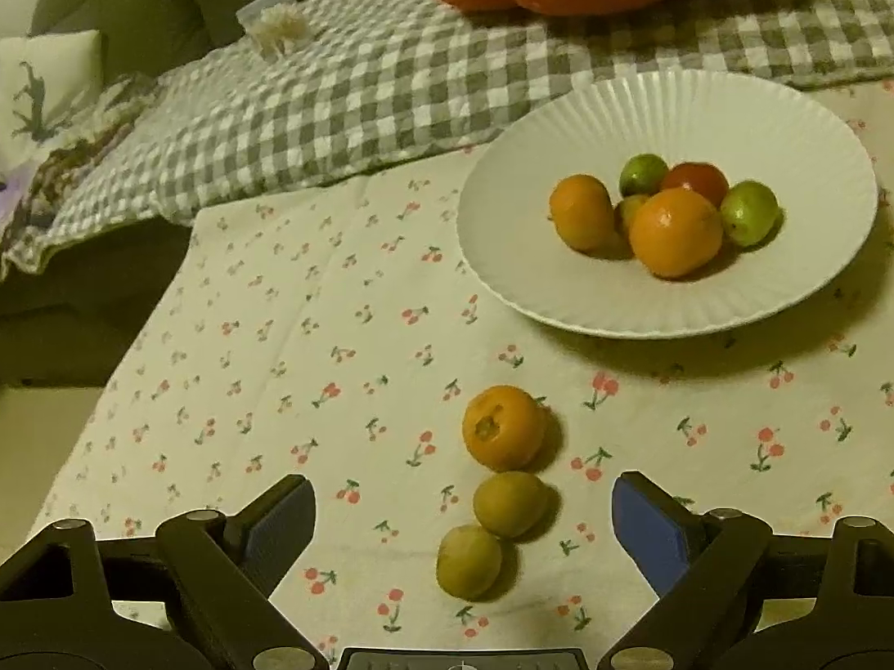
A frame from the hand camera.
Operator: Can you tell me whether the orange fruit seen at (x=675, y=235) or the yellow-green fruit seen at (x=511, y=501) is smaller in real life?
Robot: the yellow-green fruit
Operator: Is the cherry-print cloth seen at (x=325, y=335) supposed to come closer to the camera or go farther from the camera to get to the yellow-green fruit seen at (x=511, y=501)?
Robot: closer
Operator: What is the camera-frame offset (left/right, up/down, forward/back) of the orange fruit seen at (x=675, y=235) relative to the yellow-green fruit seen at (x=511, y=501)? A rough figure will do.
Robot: right by 74 mm, up by 105 mm, forward by 32 mm
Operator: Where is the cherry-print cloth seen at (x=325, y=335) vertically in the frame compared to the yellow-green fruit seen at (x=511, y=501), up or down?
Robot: up
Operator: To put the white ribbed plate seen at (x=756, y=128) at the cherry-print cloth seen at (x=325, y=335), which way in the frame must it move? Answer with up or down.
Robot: down
